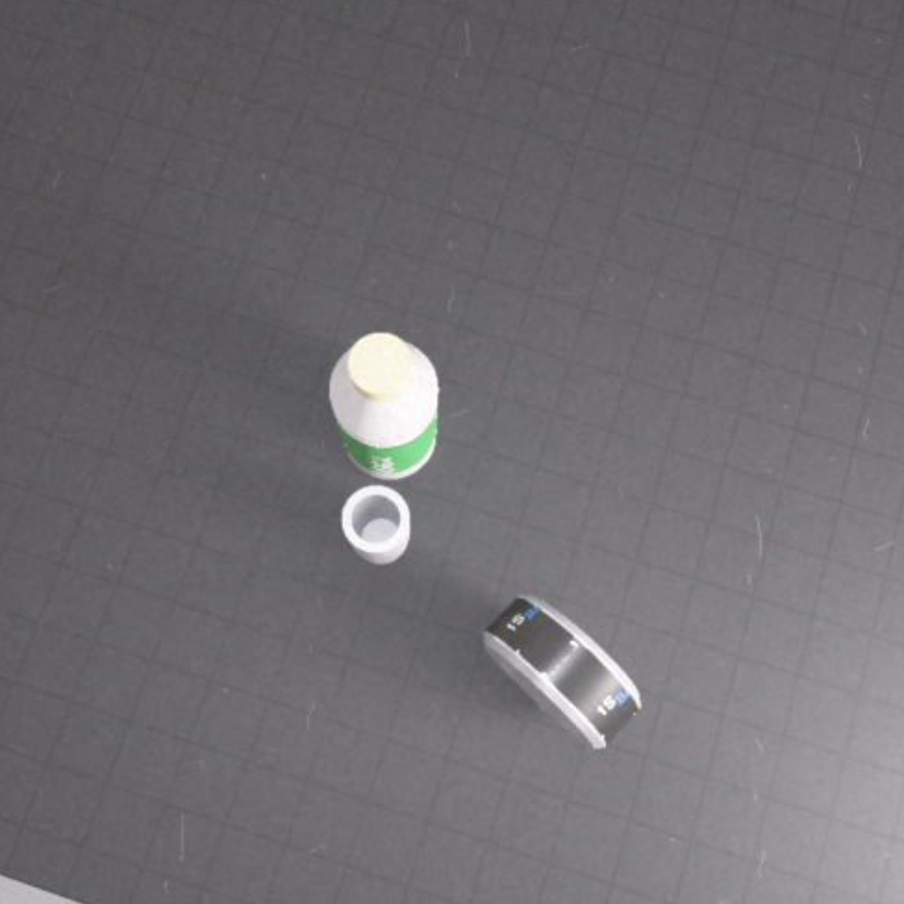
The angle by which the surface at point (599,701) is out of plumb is 61 degrees.
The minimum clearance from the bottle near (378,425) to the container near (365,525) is 1.8 centimetres.
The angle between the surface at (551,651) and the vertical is 72 degrees.
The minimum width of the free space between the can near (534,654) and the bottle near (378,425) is 9.6 centimetres.
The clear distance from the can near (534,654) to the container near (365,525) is 6.3 centimetres.
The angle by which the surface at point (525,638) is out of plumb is 52 degrees.
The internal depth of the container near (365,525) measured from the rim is 5.9 centimetres.
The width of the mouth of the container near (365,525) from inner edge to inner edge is 2.6 centimetres.
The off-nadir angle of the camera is 15 degrees.
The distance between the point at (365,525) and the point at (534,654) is 14.0 centimetres.
